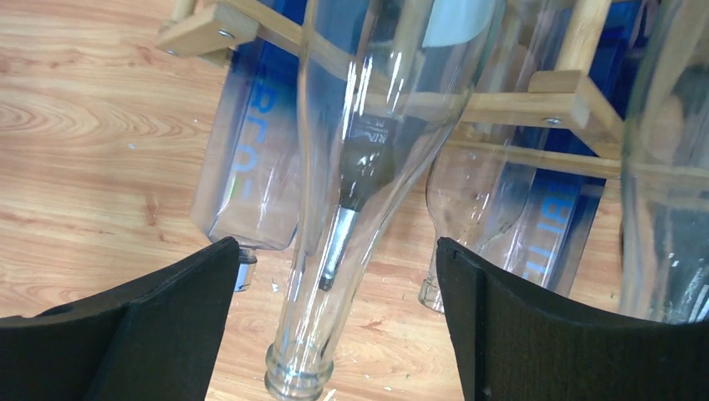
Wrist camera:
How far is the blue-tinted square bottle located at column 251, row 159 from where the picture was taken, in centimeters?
Its depth is about 22.3 cm.

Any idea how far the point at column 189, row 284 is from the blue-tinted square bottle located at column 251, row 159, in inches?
Approximately 5.2 in.

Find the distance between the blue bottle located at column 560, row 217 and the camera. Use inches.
Estimated at 12.7 in.

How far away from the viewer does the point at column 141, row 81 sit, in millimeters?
Roughly 412 mm.

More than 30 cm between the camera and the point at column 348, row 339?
Yes.

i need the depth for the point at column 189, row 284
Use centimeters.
10.2 cm or so.

